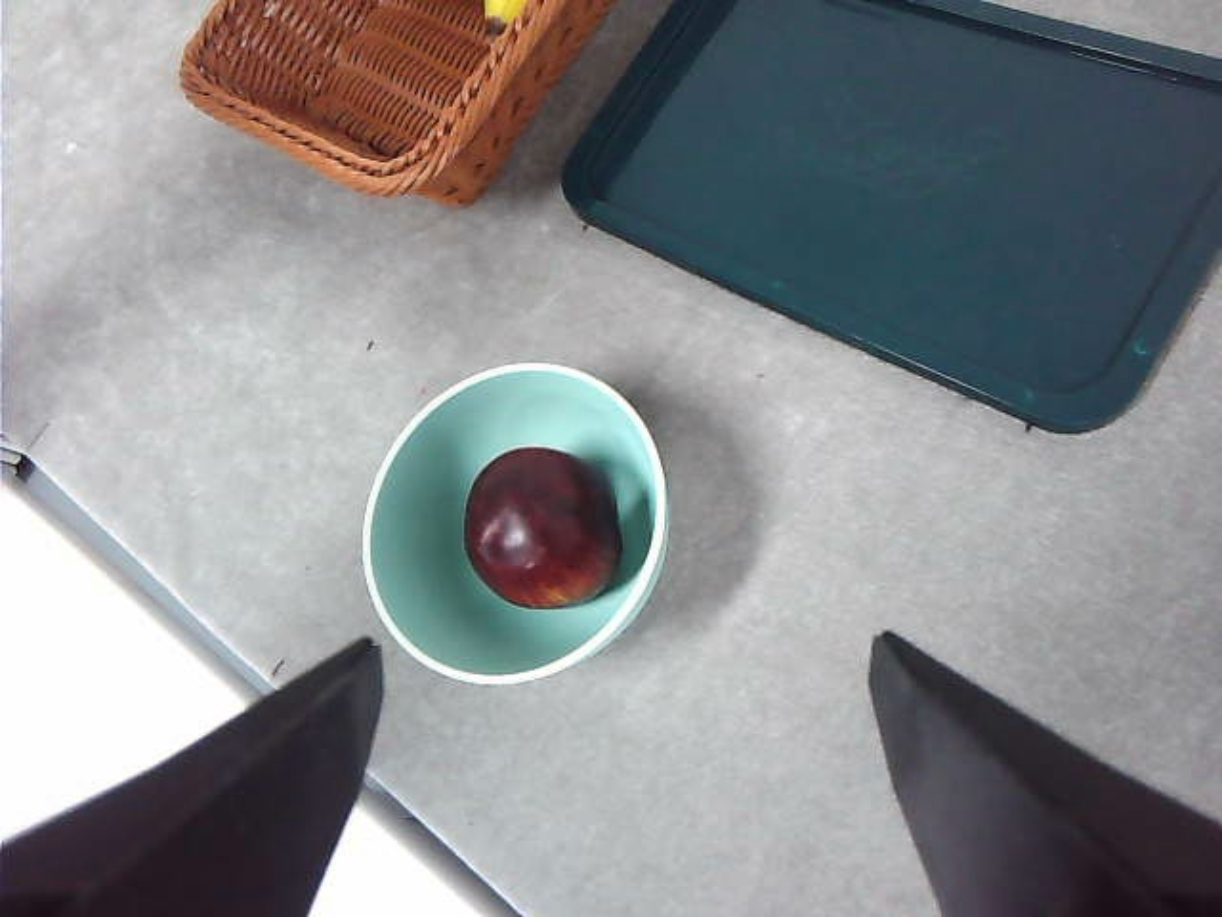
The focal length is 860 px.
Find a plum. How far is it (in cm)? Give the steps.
Pixel: (543, 528)
Edges: (543, 447), (543, 606)
Size in the image = 606 − 447 = 159 px
Real size ≈ 5.9 cm
Distance from the camera = focal length × real size / size in the image = 860 × 5.9 / 159 = 31.9 cm
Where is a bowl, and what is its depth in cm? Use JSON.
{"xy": [424, 543], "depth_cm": 34.4}
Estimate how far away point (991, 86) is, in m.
0.36
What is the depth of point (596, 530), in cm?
31.7
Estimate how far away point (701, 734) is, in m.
0.32
